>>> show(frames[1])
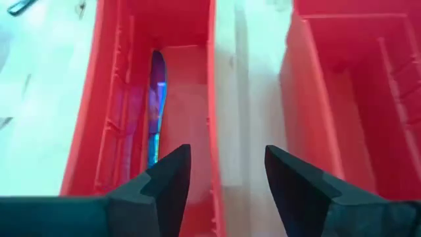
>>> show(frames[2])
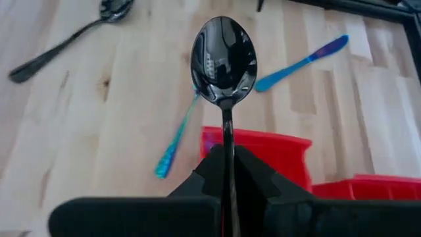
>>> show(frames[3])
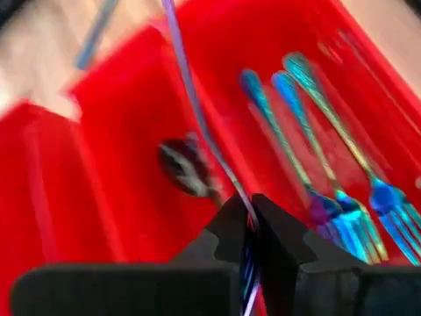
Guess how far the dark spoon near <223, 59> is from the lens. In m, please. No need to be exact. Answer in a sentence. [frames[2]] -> The camera depth at the dark spoon near <223, 59> is 0.12 m.
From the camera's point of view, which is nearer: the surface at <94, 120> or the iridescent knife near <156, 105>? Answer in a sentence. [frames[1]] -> Comparing the surface at <94, 120> with the iridescent knife near <156, 105>, the nearer to the camera is the surface at <94, 120>.
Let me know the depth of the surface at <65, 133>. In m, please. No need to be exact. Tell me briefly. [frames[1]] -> The surface at <65, 133> is at a depth of 0.24 m.
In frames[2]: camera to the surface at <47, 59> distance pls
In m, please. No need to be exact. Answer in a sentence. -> Seen from the camera, the surface at <47, 59> lies at a depth of 0.28 m.
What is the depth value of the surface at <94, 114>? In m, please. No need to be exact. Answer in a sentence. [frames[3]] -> Along the camera's viewing axis, the surface at <94, 114> is 0.26 m out.
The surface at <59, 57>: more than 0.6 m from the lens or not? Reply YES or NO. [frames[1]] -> NO
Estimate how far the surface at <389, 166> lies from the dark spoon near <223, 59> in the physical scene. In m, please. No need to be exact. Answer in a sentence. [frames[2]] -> The straight-line distance between the dark spoon near <223, 59> and the surface at <389, 166> is 0.36 m.
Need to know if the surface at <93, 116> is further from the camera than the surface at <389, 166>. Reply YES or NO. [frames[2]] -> NO
